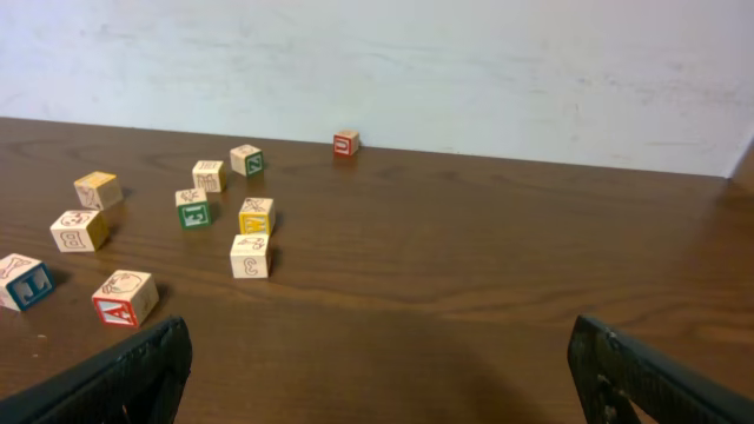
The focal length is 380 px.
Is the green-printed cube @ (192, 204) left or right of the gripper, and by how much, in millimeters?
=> 187 millimeters to the left or so.
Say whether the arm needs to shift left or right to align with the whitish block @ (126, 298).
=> Left, that's it.
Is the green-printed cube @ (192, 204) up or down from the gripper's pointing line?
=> You'd move down.
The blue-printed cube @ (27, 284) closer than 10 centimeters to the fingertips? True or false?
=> false
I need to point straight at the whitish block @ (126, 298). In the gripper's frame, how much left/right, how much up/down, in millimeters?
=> To center the whitish block @ (126, 298) on the tool axis, the gripper moves 180 millimeters to the left and 102 millimeters down.
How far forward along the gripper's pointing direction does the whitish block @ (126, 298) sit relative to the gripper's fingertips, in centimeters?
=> Around 15.1 centimeters to go.
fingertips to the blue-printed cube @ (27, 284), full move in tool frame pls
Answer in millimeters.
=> Go 271 millimeters to the left, 104 millimeters down and 171 millimeters forward.
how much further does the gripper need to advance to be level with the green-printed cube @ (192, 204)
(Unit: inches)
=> It's 11.2 inches.
